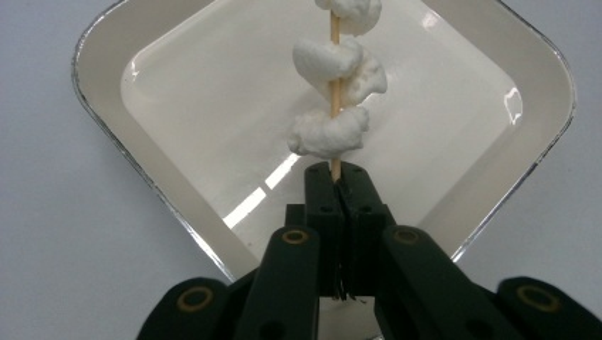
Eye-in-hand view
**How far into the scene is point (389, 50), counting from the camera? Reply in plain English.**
Looking through the camera, point (389, 50) is about 5.4 in away.

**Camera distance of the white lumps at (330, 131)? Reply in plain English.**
The white lumps at (330, 131) is at a depth of 3.4 in.

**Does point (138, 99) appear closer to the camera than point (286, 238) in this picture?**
No.

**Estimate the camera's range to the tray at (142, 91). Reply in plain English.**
The distance from the camera to the tray at (142, 91) is 4.9 in.

